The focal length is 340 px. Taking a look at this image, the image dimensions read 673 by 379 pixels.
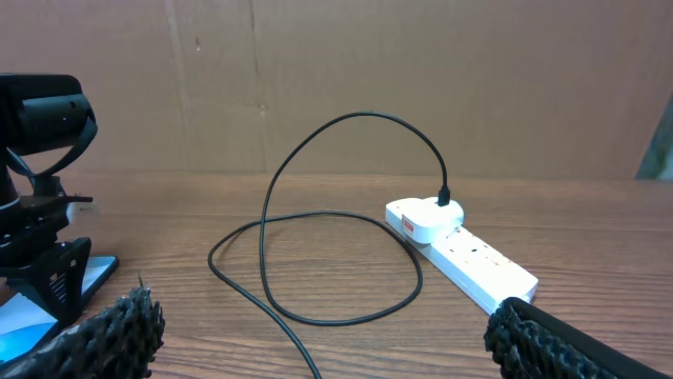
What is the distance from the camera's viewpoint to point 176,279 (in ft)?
1.25

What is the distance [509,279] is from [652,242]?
250mm

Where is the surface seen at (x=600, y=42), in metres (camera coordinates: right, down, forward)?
(0.409, -0.222, 0.516)

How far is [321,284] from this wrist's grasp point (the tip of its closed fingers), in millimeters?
283

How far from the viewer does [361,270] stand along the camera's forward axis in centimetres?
39.1

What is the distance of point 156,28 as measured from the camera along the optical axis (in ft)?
1.84

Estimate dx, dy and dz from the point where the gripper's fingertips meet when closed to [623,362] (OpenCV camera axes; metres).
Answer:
(0.052, -0.003, -0.034)

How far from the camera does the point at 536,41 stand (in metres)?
0.52

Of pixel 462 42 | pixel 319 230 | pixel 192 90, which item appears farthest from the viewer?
pixel 192 90

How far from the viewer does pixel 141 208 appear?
1.729ft

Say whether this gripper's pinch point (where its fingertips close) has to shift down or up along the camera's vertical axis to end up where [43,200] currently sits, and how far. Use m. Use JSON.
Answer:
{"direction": "up", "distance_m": 0.023}

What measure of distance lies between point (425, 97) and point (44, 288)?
21.49 inches

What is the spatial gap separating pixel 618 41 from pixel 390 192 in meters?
0.41

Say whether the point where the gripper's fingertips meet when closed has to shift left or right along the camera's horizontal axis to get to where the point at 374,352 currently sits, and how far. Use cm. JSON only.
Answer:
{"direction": "right", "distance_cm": 3.6}

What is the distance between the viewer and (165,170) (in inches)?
26.22

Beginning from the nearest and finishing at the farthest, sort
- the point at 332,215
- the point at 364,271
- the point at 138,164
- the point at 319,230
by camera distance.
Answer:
the point at 364,271 < the point at 319,230 < the point at 332,215 < the point at 138,164

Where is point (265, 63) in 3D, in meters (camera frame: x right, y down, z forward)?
(-0.113, -0.208, 0.570)

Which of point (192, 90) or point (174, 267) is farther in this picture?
point (192, 90)

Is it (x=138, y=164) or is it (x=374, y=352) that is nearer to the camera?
(x=374, y=352)

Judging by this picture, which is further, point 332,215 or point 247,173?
point 247,173

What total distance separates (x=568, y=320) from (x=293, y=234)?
315 millimetres

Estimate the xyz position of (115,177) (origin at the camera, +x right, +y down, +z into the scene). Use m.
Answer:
(-0.411, -0.020, 0.639)

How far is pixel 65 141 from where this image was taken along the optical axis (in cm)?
30.6

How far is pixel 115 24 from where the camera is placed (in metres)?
0.56

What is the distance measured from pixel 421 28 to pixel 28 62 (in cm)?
68.2

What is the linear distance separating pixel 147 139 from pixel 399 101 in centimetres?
47.0

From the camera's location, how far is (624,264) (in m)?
0.39
